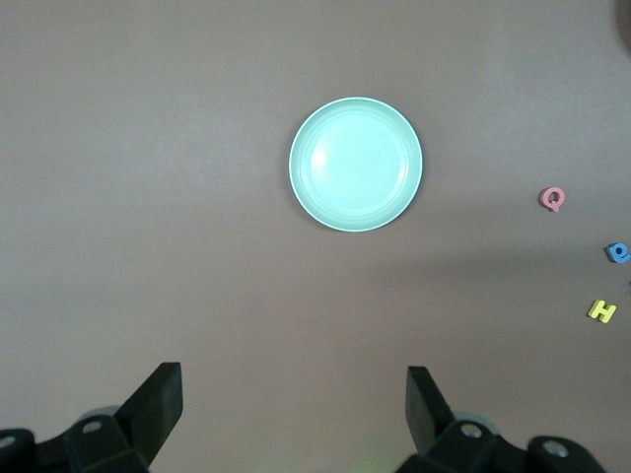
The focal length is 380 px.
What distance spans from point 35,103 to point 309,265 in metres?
0.507

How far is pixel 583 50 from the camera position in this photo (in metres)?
0.555

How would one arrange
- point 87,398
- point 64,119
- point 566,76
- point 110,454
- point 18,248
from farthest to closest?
point 87,398
point 18,248
point 64,119
point 566,76
point 110,454

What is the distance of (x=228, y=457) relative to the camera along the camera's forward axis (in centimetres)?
69.3

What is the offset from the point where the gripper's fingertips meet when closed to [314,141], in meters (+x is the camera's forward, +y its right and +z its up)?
(0.422, 0.003, 0.215)

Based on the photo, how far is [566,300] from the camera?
0.620 m

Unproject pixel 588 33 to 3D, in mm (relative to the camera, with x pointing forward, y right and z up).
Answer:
(551, 391, 302)

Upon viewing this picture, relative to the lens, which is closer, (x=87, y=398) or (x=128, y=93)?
(x=128, y=93)

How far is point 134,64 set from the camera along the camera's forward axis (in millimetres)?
585

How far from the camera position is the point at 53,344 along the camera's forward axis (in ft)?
2.204

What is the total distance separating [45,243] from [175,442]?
0.419 meters

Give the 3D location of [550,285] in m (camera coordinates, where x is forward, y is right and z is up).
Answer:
(0.617, 0.378, -0.073)

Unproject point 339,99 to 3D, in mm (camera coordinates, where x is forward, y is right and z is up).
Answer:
(583, 32, 217)

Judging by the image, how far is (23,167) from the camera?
0.620 m

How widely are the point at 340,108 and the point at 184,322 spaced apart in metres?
0.436

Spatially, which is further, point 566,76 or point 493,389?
point 493,389

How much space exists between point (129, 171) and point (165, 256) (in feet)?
0.486

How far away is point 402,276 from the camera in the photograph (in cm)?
62.5

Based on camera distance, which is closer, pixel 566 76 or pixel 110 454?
pixel 110 454

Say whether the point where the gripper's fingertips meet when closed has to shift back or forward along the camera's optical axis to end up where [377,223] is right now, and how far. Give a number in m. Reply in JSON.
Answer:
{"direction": "forward", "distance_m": 0.426}

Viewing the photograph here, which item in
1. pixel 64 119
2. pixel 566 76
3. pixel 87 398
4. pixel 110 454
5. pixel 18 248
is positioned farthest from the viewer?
pixel 87 398

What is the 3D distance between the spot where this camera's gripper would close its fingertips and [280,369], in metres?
0.523

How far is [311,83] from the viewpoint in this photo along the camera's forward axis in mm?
580

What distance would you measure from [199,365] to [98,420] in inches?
23.69

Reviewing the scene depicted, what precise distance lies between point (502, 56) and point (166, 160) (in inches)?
21.18

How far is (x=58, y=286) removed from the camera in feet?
2.143

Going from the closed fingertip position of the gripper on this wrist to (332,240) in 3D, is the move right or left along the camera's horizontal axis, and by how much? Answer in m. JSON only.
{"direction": "right", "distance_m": 0.033}
